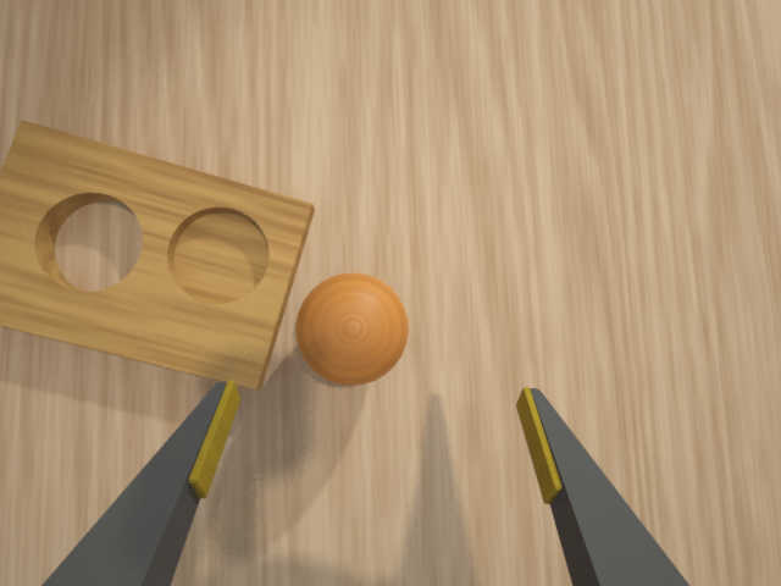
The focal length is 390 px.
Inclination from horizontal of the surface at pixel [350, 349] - 21 degrees
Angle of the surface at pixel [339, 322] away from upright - 78 degrees
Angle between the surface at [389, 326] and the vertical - 52 degrees
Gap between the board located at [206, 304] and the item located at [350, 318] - 1 cm
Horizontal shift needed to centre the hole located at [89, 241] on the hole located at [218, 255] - 5 cm
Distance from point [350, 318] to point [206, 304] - 7 cm
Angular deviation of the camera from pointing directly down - 8 degrees
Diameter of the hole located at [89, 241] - 4 cm
